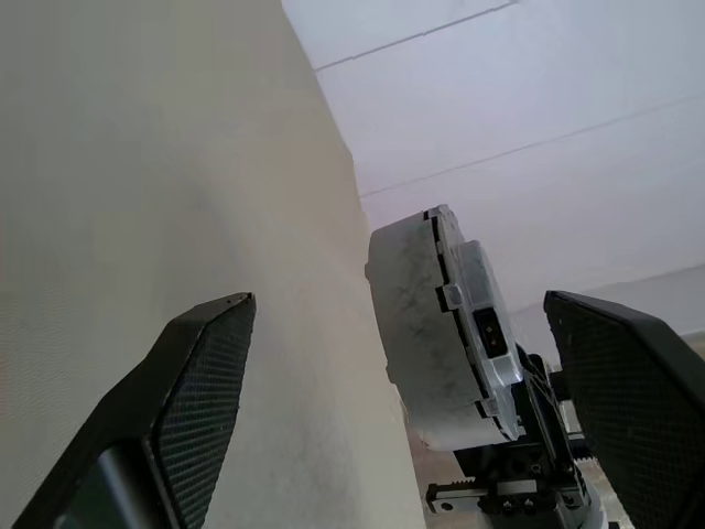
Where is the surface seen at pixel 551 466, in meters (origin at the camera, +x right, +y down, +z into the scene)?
(0.084, 0.084, 0.182)

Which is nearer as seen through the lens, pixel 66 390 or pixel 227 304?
pixel 227 304

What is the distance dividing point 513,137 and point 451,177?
148 mm

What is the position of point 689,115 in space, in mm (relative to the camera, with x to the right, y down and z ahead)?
(638, -292, 816)

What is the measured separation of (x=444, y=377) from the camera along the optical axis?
0.377 ft

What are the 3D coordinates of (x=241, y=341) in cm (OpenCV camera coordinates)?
(-2.4, 1.6, 9.4)

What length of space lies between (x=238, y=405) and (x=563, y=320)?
0.073 m

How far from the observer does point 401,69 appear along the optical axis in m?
0.728

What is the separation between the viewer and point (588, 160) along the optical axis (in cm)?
89.9

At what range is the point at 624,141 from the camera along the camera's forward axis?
2.834 feet

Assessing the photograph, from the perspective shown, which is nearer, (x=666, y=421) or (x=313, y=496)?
(x=666, y=421)

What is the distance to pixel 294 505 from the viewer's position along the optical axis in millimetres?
244

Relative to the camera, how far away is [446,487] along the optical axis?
20.9 centimetres

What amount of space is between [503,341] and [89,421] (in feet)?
0.319

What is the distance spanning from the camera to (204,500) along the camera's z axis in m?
0.071

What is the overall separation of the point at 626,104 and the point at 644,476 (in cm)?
92.4

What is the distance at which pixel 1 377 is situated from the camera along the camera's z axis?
10.6 centimetres

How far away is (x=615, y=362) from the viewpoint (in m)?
0.076

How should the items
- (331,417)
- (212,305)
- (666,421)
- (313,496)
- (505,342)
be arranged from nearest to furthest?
(666,421)
(212,305)
(505,342)
(313,496)
(331,417)

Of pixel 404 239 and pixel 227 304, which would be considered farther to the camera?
pixel 404 239

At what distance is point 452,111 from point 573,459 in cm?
72.5

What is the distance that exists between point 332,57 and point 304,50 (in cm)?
4.6

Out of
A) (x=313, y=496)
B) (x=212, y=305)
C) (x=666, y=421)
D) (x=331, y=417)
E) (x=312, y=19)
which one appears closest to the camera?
(x=666, y=421)
